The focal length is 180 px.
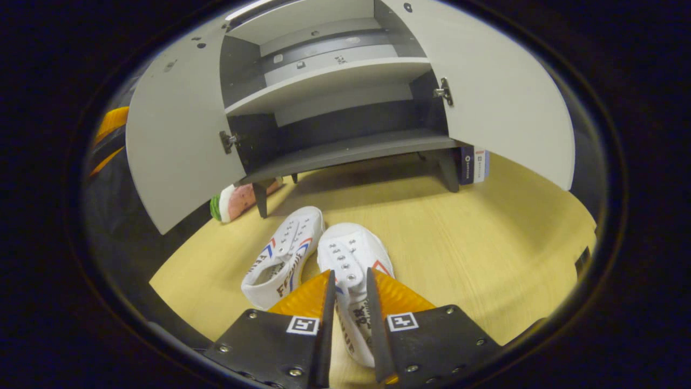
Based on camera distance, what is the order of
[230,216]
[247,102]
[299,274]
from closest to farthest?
1. [299,274]
2. [247,102]
3. [230,216]

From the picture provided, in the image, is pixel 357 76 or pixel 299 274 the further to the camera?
pixel 357 76

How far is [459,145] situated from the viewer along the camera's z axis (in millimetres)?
247

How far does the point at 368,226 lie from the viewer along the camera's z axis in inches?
11.45

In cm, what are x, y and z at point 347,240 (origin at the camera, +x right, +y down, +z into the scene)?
(0.2, 5.6, 19.7)

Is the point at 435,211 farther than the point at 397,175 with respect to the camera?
No

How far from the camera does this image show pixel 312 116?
1.606ft

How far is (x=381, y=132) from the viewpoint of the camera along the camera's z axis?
48.8 centimetres

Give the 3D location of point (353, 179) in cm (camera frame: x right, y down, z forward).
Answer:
(2.2, -6.3, 48.9)

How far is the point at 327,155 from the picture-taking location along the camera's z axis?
325 mm

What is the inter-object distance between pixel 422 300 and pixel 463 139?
26.2 cm

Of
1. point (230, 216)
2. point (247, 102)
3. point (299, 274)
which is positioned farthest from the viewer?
point (230, 216)

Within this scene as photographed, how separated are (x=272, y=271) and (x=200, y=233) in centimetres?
46.0

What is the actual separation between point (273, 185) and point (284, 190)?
4.1 cm

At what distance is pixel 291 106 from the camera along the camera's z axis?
45.7 centimetres

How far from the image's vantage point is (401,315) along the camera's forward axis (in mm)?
66

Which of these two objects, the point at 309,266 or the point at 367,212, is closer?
the point at 309,266

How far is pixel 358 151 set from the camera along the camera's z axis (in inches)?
11.56

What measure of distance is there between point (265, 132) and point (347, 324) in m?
0.555

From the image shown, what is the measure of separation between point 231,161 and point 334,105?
0.352m

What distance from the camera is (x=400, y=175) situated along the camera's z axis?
1.442ft

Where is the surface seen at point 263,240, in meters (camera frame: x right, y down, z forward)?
(-0.169, 0.097, 0.317)

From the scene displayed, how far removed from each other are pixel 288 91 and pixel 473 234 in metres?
0.455
